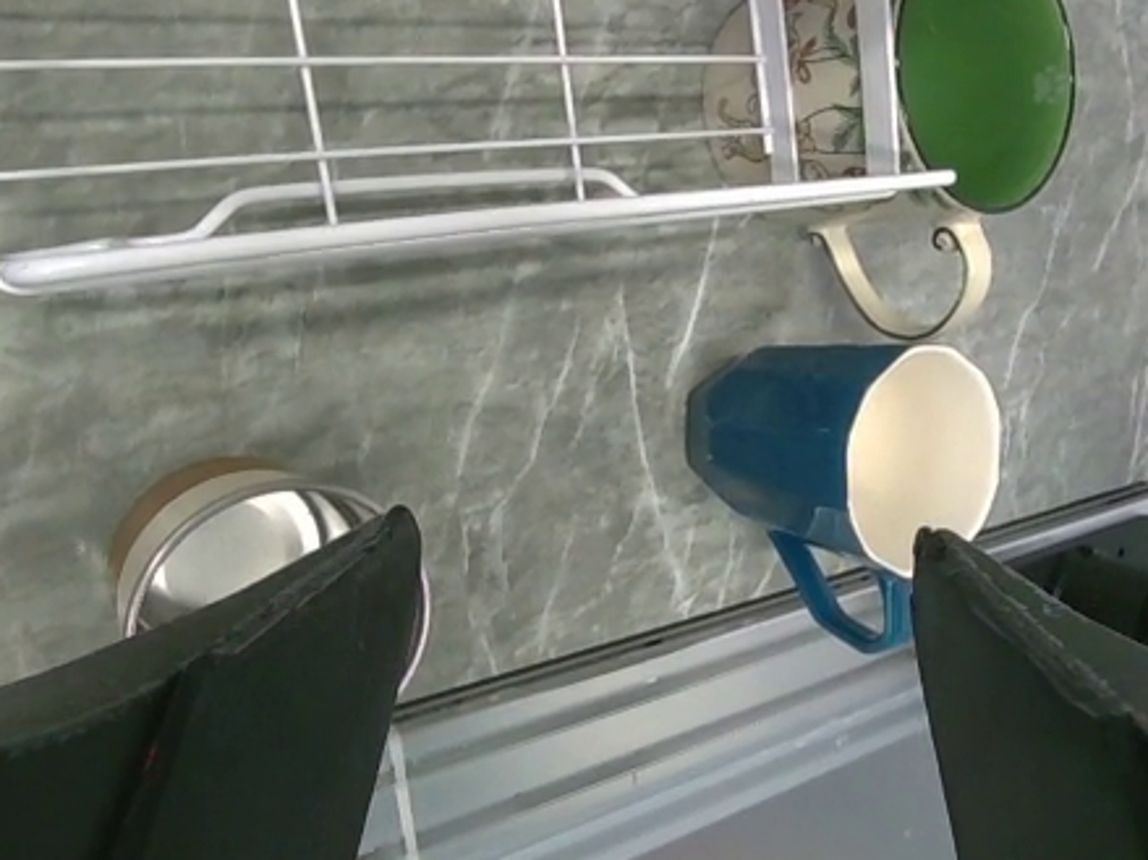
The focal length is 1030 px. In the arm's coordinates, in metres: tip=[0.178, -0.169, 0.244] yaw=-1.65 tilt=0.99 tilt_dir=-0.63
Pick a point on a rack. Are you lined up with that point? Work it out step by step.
Rack: pixel (176, 207)
Spot straight below the gripper: (245, 422)
Error right in the picture ≈ -0.019 m
Error up in the picture ≈ 0.068 m
Picture right, in the arm's axes = (cos(yaw), sin(yaw)) = (cos(-1.65), sin(-1.65)) = (-0.079, -0.997)
Picture up, in the arm's axes = (-sin(yaw), cos(yaw)) = (0.997, -0.079)
Move = error right · picture right + error up · picture up = -0.019 · (-0.079, -0.997) + 0.068 · (0.997, -0.079) = (0.069, 0.014) m
Goal = tip + move = (0.178, -0.169) + (0.069, 0.014) = (0.247, -0.155) m
Distance to move = √(0.069² + 0.014²) = 0.070 m
Lined up (within 0.02 m)? 0.070 ≥ 0.02, so no
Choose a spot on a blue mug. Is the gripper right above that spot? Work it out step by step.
Blue mug: pixel (851, 448)
Spot straight below the gripper: (245, 422)
Error right in the picture ≈ 0.164 m
Error up in the picture ≈ -0.007 m
Picture right, in the arm's axes = (cos(yaw), sin(yaw)) = (cos(-1.65), sin(-1.65)) = (-0.079, -0.997)
Picture up, in the arm's axes = (-sin(yaw), cos(yaw)) = (0.997, -0.079)
Move = error right · picture right + error up · picture up = 0.164 · (-0.079, -0.997) + (-0.007) · (0.997, -0.079) = (-0.020, -0.163) m
Goal = tip + move = (0.178, -0.169) + (-0.020, -0.163) = (0.158, -0.332) m
Distance to move = √((-0.020)² + (-0.163)²) = 0.164 m
Lined up (within 0.02 m)? 0.164 ≥ 0.02, so no
